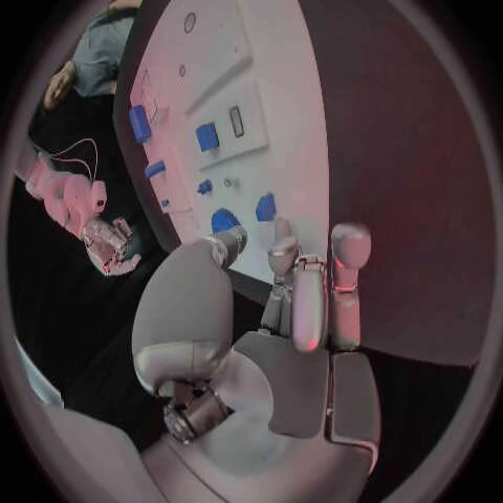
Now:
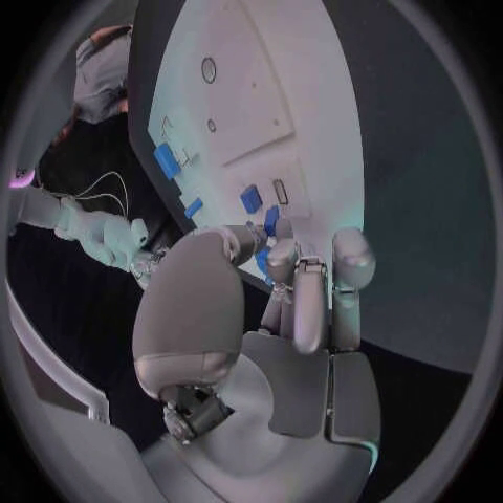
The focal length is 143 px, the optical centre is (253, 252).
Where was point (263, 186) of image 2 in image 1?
[221, 122]
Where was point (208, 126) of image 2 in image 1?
[179, 72]
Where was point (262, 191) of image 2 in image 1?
[220, 130]
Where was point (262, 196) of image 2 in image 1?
[220, 136]
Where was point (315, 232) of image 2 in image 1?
[274, 169]
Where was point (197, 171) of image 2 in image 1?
[164, 129]
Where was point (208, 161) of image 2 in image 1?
[174, 114]
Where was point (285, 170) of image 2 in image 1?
[241, 94]
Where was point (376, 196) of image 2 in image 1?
[338, 107]
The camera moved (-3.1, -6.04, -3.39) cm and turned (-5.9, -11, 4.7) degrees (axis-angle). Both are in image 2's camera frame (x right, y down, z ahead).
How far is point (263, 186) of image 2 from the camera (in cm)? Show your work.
Match in image 1: (221, 122)
Lens distortion: too large to triangulate
Depth ≈ 14.7 cm
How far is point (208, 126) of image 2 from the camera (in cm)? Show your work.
Match in image 1: (179, 72)
Lens distortion: too large to triangulate
Depth ≈ 13.6 cm
